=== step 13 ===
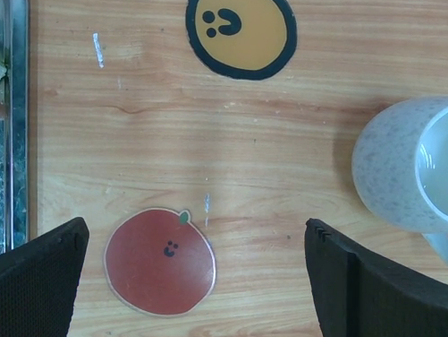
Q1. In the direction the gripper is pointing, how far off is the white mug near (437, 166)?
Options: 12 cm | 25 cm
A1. 12 cm

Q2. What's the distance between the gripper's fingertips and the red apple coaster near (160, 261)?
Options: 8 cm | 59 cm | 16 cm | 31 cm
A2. 16 cm

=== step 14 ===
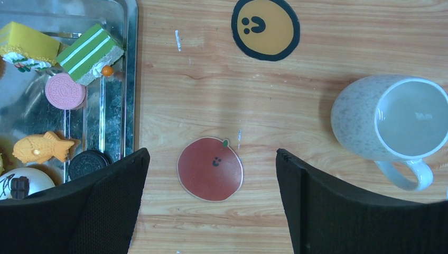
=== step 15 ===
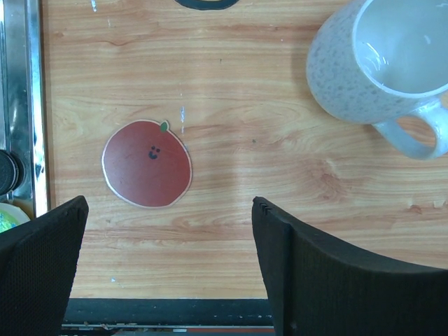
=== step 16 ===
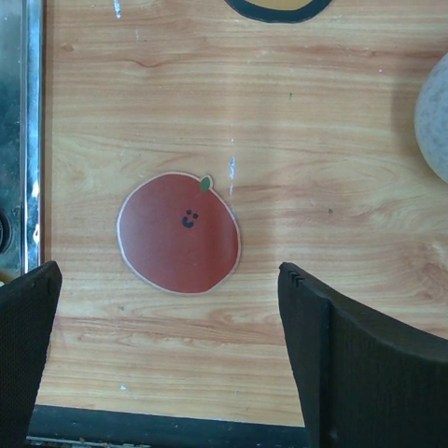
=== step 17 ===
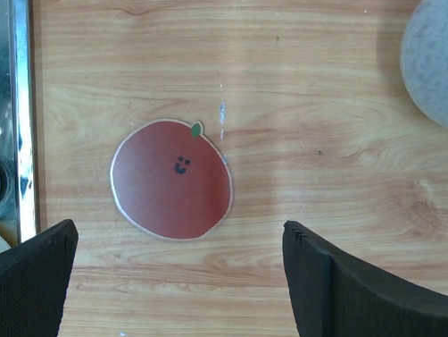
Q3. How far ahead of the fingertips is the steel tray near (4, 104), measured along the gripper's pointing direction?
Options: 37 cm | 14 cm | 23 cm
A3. 14 cm

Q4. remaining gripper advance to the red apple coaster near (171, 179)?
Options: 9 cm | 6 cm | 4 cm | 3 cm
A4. 9 cm

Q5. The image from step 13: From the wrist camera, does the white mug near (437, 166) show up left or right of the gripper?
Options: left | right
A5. right

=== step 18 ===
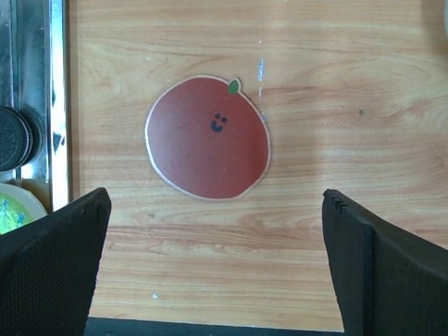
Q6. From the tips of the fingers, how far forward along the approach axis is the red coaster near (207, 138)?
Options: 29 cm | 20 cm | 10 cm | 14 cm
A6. 10 cm

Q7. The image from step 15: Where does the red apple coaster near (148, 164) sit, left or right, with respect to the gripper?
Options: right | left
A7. left

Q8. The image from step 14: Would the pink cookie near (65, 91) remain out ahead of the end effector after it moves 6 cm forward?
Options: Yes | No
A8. Yes

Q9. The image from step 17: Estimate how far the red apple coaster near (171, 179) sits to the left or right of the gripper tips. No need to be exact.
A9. Left 1 cm.

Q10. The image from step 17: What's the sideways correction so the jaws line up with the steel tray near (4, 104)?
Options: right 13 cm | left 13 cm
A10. left 13 cm

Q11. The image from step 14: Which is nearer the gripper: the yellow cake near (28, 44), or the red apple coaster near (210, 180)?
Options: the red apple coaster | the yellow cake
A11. the red apple coaster

